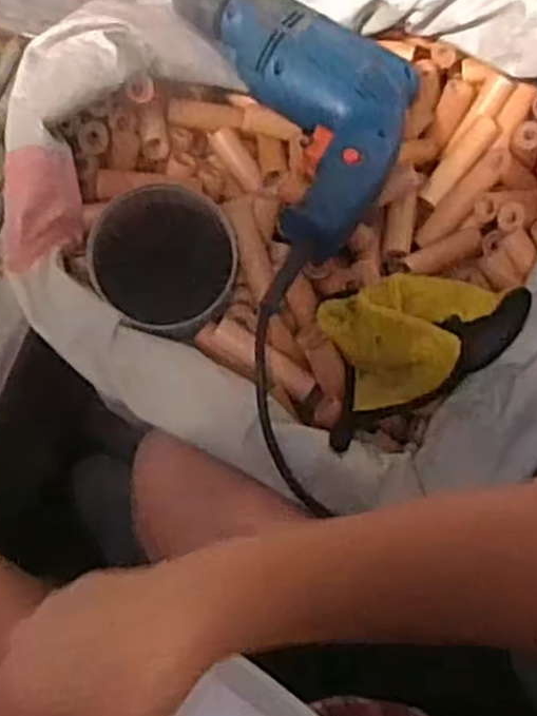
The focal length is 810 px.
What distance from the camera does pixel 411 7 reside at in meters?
0.627

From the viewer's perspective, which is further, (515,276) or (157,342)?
(515,276)

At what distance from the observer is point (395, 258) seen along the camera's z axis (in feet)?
2.068

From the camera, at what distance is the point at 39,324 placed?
1.779 ft

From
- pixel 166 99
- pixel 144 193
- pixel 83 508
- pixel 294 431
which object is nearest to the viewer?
pixel 294 431

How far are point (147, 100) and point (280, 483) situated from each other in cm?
30.5

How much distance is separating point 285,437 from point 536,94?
35.6 cm

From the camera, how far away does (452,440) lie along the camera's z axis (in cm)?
56.4

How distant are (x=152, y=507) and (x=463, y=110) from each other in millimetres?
403

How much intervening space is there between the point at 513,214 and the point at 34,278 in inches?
14.04

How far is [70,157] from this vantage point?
56.8cm

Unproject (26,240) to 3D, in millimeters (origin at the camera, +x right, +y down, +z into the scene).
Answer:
(-161, -77, 545)

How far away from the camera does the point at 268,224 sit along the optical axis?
2.015 feet

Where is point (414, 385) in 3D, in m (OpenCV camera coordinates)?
(0.099, 0.019, 0.556)

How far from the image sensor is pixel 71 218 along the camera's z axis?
22.19 inches

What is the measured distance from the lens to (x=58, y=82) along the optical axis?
56.6cm

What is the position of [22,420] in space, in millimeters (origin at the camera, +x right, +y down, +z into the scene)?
(-264, 67, 865)

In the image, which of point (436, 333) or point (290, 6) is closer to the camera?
point (436, 333)

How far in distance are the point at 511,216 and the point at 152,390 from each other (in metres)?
0.306

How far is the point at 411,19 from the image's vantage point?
636mm

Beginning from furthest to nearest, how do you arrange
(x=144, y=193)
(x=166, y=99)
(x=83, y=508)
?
1. (x=83, y=508)
2. (x=166, y=99)
3. (x=144, y=193)

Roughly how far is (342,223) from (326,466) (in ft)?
0.577
